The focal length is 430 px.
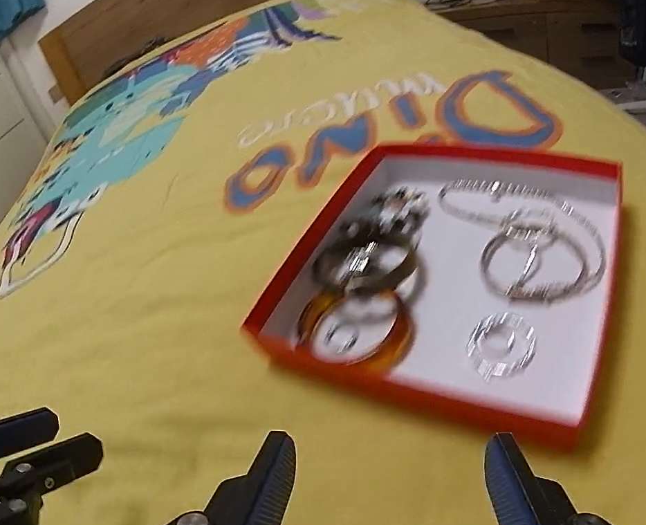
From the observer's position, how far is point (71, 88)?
5.462ft

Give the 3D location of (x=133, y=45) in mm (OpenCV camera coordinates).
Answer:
(-864, -982, 1596)

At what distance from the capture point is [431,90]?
1.640ft

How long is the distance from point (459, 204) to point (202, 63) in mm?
1222

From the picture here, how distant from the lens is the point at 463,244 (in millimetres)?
289

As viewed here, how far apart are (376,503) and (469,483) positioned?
4.6 cm

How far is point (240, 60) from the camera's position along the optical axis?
1087 mm

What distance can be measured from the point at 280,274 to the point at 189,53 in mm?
1343

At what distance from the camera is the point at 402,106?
477 mm

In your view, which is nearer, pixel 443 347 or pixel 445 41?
pixel 443 347

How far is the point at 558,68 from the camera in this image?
142.2cm

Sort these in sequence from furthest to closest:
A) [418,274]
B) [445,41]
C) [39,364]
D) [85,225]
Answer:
1. [445,41]
2. [85,225]
3. [39,364]
4. [418,274]

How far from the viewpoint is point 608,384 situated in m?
0.176

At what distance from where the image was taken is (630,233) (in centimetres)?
24.2

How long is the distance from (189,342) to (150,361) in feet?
0.126

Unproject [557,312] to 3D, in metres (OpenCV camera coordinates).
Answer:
(0.136, 0.027, 0.222)

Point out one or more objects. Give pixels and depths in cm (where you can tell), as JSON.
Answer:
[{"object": "chain", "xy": [491, 192]}, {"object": "bedspread", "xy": [117, 303], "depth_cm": 38.8}, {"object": "box", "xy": [415, 393], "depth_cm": 19.5}, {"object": "clear ring", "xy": [503, 344]}, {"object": "dark bangle", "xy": [366, 268]}, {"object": "amber bangle", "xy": [356, 334]}]

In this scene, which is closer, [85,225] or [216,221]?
[216,221]
